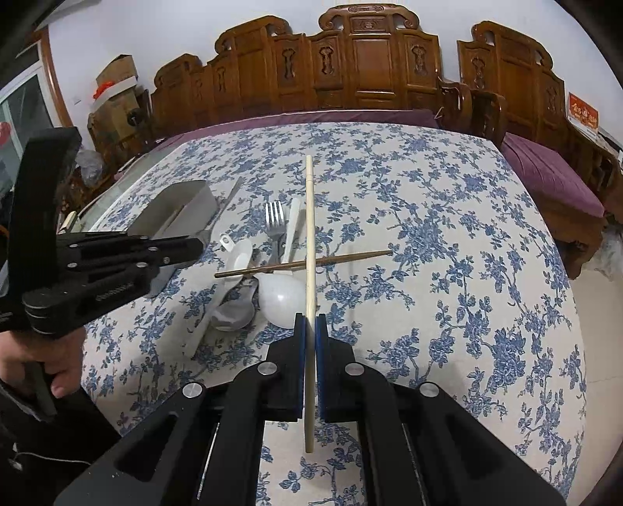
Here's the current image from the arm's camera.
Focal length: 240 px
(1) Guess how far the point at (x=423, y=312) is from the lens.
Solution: approx. 21.5 centimetres
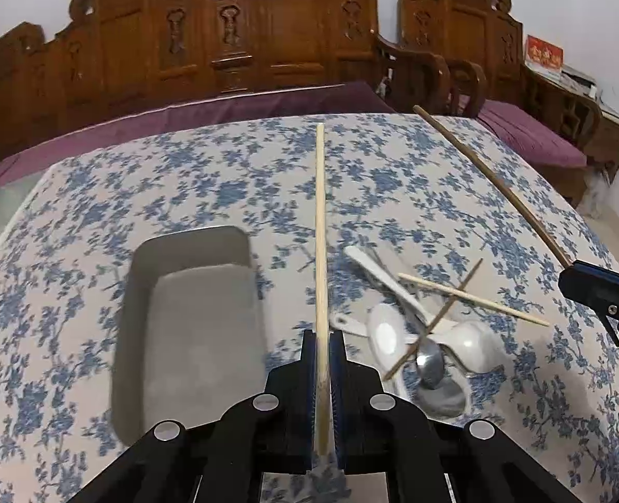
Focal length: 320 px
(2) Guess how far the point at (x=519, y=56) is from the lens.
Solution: approx. 112.2 centimetres
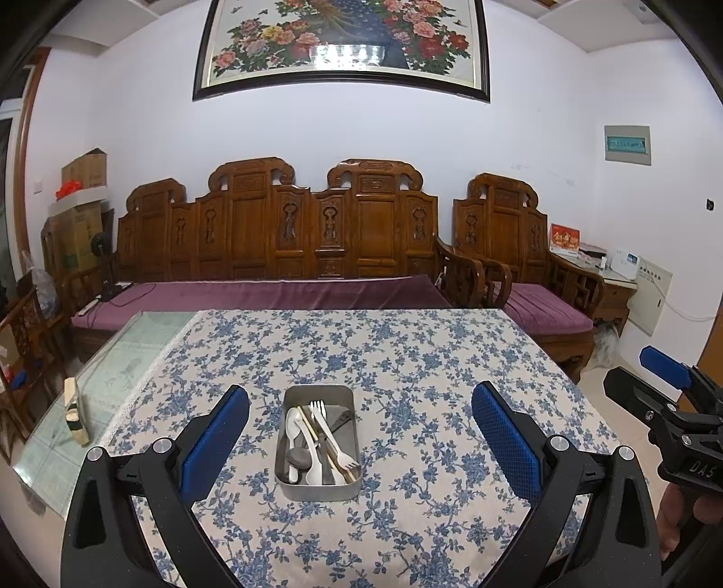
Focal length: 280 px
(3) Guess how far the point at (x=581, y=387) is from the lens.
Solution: approx. 120.5 centimetres
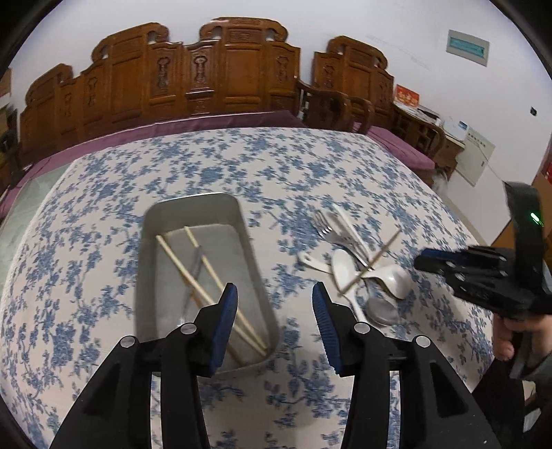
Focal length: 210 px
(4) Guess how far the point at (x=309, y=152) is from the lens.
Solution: approx. 51.2 centimetres
